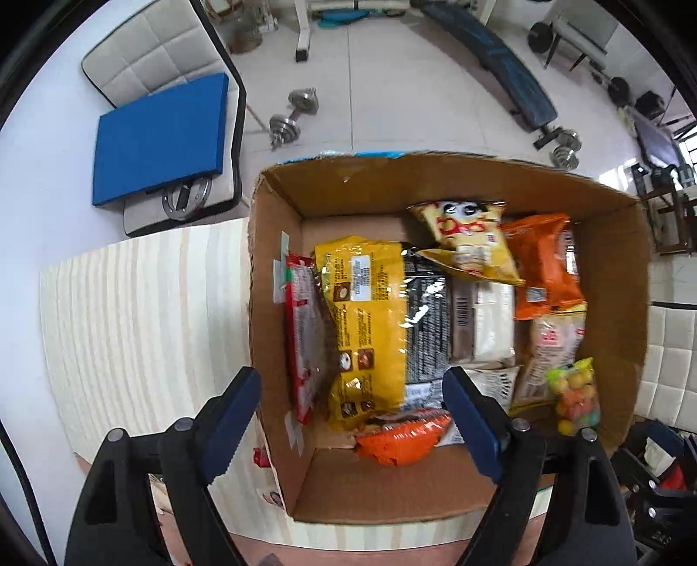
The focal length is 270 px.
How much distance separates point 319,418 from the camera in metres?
0.23

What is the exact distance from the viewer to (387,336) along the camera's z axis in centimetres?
20.7

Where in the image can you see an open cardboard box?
(619, 261)

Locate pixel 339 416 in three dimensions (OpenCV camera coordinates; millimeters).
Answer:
(-11, 108, 206)

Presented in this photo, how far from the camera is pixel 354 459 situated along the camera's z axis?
0.21 metres

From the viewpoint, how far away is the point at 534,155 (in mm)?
842

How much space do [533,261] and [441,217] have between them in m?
0.10

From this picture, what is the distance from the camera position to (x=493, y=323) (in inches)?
8.34

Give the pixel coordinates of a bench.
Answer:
(497,65)

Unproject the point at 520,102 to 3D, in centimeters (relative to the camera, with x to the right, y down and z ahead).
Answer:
(68.2, -74.9, 74.6)

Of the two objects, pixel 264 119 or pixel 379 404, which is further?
pixel 264 119

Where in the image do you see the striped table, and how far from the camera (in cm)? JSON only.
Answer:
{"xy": [131, 314], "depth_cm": 25.9}

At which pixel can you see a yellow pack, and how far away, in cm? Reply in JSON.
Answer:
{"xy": [370, 322], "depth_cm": 20.8}

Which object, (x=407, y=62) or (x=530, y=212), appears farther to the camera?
(x=407, y=62)

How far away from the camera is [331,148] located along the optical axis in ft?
3.02

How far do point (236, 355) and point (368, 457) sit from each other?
16.5 centimetres

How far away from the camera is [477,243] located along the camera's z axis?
185 mm

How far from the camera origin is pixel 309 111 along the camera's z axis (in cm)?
91.9

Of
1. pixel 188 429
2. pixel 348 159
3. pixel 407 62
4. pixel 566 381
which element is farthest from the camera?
pixel 407 62

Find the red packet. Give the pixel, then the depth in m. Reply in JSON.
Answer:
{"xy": [301, 340], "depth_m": 0.195}

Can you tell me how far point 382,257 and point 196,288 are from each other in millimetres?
199

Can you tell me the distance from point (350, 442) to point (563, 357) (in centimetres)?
23.3
